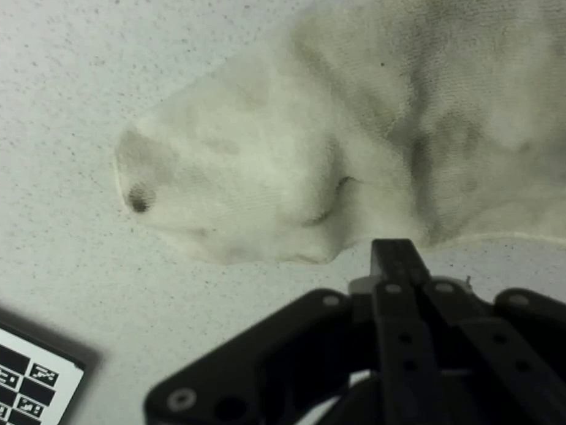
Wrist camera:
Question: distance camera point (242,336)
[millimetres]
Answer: 107

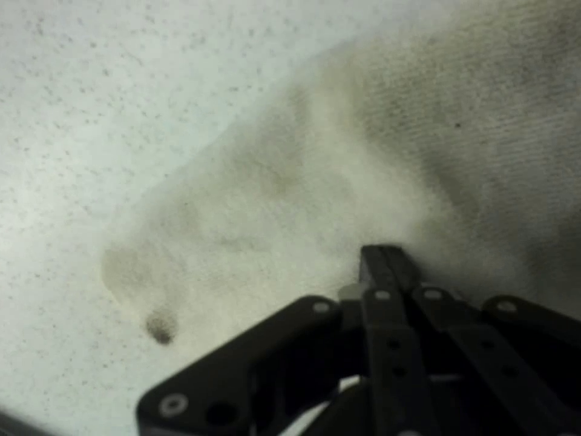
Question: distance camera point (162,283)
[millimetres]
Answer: 201

